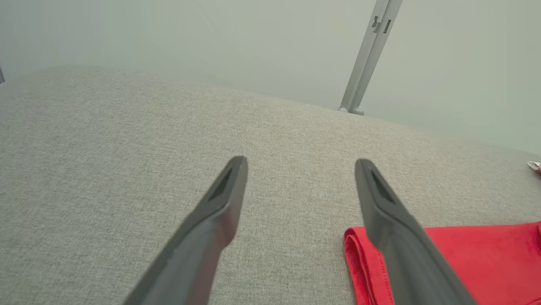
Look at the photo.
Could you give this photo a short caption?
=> Gripper above a grey fabric-like surface
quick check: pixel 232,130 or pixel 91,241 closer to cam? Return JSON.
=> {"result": "pixel 91,241"}
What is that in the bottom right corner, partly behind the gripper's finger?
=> It is a piece of red cloth.
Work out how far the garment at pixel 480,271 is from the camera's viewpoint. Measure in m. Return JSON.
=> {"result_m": 0.219}
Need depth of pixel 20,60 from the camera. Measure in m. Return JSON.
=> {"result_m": 0.716}
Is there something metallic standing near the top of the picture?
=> Yes, there is.
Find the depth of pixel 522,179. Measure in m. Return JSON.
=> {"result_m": 0.377}
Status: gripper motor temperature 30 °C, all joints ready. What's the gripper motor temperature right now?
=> 30 °C
